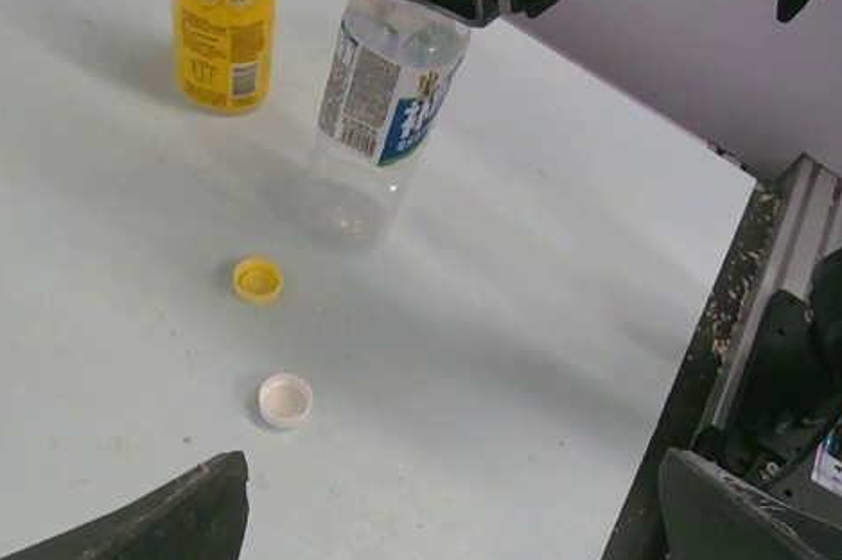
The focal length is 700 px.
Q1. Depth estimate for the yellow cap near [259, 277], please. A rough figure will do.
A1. Around 46 cm.

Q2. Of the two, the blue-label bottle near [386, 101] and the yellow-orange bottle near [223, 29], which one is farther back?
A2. The yellow-orange bottle, by depth.

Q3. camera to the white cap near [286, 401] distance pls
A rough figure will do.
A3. 43 cm.

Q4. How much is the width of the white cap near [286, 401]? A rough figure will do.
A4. Looks like 3 cm.

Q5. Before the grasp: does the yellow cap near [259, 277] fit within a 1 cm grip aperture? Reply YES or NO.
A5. NO

